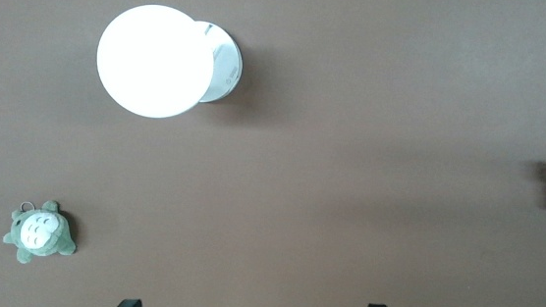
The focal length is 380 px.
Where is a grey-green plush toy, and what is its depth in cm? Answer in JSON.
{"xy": [38, 231], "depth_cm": 61.0}
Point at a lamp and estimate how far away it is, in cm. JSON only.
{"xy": [165, 62], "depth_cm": 39.1}
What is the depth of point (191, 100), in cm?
39.7
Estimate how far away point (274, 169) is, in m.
0.638
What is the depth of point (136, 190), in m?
0.654
